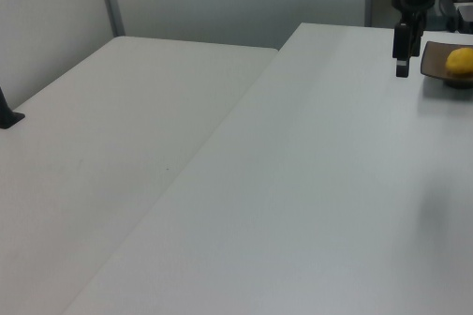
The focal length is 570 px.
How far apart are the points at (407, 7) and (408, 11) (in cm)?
0.8
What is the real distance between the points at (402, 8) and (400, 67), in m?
0.10
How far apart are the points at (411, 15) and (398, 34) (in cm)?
4.1
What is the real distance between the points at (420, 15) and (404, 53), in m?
0.09
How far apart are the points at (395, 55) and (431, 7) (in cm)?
9.9
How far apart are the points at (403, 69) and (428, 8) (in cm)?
11.0
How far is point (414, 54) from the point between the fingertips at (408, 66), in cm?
4.4
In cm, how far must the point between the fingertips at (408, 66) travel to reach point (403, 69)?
5.9
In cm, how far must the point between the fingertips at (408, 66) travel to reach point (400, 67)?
6.1
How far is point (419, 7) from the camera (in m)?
0.96
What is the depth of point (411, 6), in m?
0.96
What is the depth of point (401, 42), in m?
0.97
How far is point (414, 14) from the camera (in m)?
0.97
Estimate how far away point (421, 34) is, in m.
1.06
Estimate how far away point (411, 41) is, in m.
1.00
